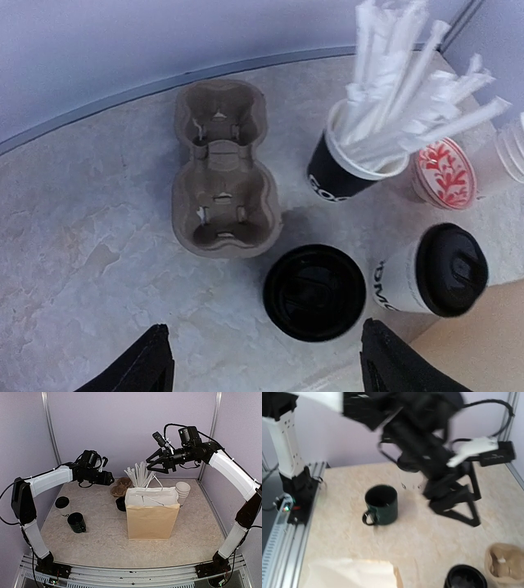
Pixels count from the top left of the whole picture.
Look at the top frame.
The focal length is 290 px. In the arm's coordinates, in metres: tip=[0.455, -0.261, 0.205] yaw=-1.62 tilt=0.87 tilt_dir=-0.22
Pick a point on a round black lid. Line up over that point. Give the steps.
Round black lid: pixel (313, 292)
Where the gripper would land: (228, 321)
Offset right in the picture ≈ 0.074 m
Offset up in the picture ≈ 0.026 m
Picture right, in the arm's axes = (cos(yaw), sin(yaw)) = (cos(-1.62), sin(-1.62)) = (-0.049, -0.999)
Picture up, in the arm's axes = (-sin(yaw), cos(yaw)) = (0.999, -0.049)
Move = offset right × picture right + offset up × picture up = 0.074 × (-0.049, -0.999) + 0.026 × (0.999, -0.049) = (0.022, -0.075) m
Target = tip + move = (0.455, -0.261) + (0.022, -0.075) = (0.477, -0.336) m
Distance to move = √(0.022² + (-0.075)²) = 0.078 m
Already lined up (within 0.02 m)? 0.078 ≥ 0.02, so no
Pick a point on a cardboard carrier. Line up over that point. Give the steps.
Cardboard carrier: pixel (220, 171)
Where the gripper would land: (228, 321)
Offset right in the picture ≈ -0.011 m
Offset up in the picture ≈ 0.149 m
Picture right, in the arm's axes = (cos(yaw), sin(yaw)) = (cos(-1.62), sin(-1.62)) = (-0.049, -0.999)
Picture up, in the arm's axes = (-sin(yaw), cos(yaw)) = (0.999, -0.049)
Move = offset right × picture right + offset up × picture up = -0.011 × (-0.049, -0.999) + 0.149 × (0.999, -0.049) = (0.149, 0.004) m
Target = tip + move = (0.455, -0.261) + (0.149, 0.004) = (0.604, -0.257) m
Distance to move = √(0.149² + 0.004²) = 0.149 m
Already lined up (within 0.02 m)? 0.149 ≥ 0.02, so no
